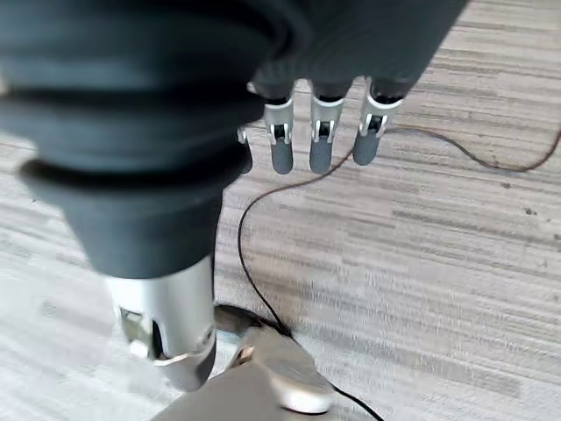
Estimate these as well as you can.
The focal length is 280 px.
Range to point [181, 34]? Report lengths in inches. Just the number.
1.5

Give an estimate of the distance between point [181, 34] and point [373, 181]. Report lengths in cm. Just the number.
65.0

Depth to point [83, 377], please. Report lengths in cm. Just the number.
62.7

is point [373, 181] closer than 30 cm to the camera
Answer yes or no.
No

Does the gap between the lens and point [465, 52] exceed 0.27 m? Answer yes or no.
Yes

